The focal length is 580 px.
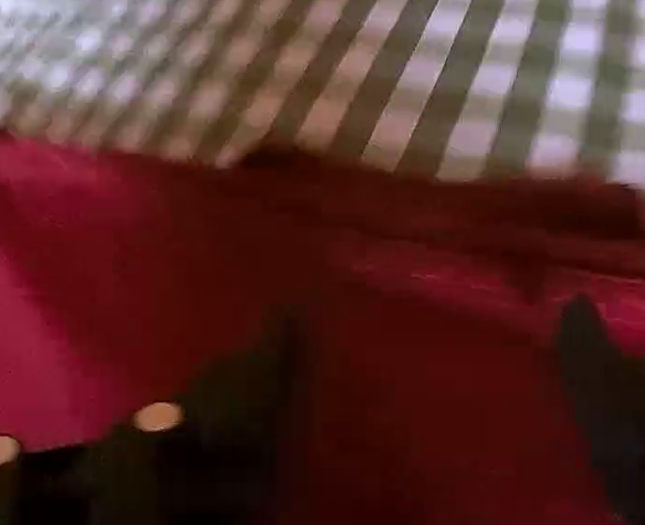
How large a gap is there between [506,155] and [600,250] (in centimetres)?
5.2

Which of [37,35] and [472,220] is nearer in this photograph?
[472,220]

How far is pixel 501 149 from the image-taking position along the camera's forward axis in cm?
18.5

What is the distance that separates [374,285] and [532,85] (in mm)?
99

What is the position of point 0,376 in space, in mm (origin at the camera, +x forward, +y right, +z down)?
(170, -109, 42)

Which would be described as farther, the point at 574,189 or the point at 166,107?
the point at 166,107

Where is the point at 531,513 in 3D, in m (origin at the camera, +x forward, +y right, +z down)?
(0.115, 0.044, 0.058)

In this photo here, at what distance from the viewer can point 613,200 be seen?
0.16 m

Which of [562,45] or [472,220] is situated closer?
[472,220]

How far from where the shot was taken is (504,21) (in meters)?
0.21

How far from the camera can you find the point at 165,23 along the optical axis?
27.5 cm

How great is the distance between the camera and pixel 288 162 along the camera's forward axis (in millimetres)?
202

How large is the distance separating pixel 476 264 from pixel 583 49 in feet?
0.35

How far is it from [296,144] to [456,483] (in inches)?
5.28

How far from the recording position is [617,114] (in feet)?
0.58

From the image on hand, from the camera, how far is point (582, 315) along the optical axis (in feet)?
0.30

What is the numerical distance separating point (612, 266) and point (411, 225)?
0.196ft

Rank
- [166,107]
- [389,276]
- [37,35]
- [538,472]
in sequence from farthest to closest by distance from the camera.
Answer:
[37,35], [166,107], [389,276], [538,472]

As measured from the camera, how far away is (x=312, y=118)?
0.704 ft

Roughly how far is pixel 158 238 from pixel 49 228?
5.3cm

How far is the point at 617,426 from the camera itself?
69 millimetres

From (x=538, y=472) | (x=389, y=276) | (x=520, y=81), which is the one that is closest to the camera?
(x=538, y=472)

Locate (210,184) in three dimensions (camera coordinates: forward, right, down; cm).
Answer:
(19.3, -3.8, -2.5)
